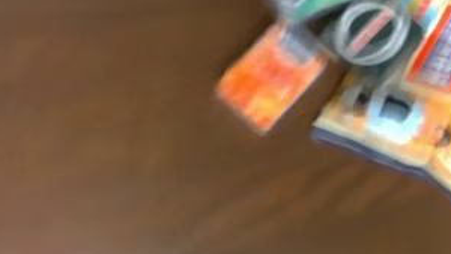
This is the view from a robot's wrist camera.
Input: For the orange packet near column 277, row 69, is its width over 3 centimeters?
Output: Yes.
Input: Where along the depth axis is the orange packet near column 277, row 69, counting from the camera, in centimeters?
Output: Approx. 38.4 centimeters.
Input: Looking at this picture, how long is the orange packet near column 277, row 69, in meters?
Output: Approx. 0.087 meters.
